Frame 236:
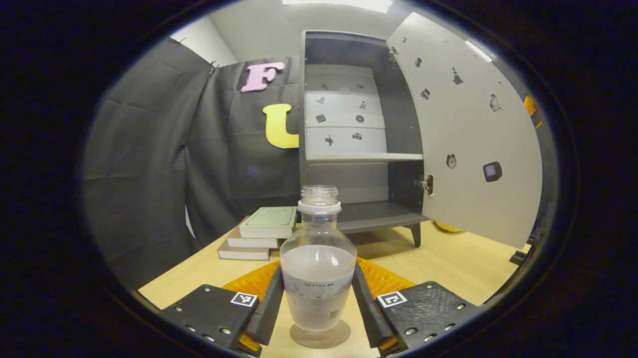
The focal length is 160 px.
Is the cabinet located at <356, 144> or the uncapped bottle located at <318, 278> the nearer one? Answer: The uncapped bottle
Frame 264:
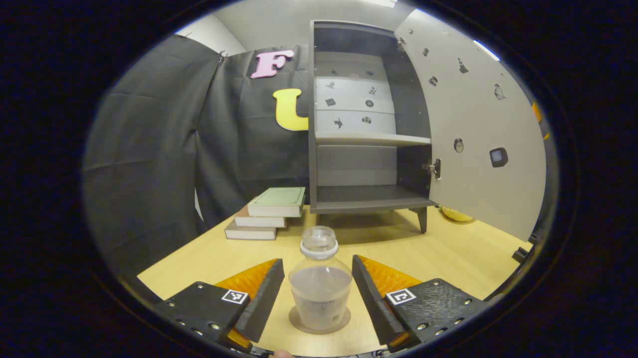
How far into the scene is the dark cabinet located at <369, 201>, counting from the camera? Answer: 17.3 in
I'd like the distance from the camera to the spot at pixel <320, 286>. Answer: 4.3 in
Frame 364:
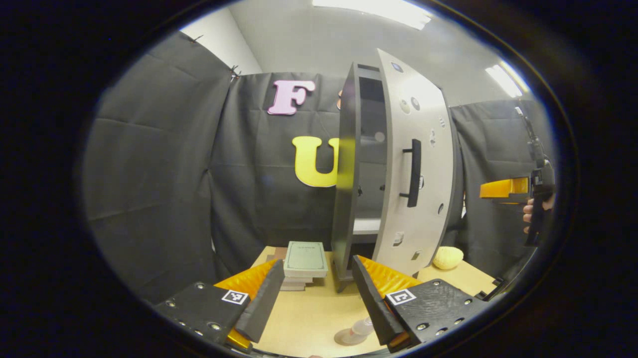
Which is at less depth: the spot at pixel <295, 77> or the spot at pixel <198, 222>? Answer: The spot at pixel <198, 222>
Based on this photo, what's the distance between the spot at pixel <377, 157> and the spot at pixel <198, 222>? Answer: 39.9 in
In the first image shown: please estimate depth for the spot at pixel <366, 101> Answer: 26.3 in
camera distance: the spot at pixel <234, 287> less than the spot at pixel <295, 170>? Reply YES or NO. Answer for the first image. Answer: YES
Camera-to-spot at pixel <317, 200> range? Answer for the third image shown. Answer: 35.0 in
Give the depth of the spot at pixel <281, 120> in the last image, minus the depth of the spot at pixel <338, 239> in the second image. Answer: 16.3 in
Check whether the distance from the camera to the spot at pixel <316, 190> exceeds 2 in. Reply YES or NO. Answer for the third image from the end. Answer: YES
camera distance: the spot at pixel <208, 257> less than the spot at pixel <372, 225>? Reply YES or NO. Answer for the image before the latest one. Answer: YES
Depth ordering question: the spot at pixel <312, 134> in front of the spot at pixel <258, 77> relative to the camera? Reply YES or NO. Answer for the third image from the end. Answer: YES
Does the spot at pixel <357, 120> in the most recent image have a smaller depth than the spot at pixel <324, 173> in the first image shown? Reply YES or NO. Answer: YES
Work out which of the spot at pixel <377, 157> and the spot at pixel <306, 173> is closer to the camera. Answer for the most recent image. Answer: The spot at pixel <377, 157>
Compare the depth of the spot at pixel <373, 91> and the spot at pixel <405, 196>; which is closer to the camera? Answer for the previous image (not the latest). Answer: The spot at pixel <405, 196>
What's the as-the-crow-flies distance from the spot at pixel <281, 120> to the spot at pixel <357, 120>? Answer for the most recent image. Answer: 24.3 in
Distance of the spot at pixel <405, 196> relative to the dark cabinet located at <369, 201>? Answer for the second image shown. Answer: 5.6 in
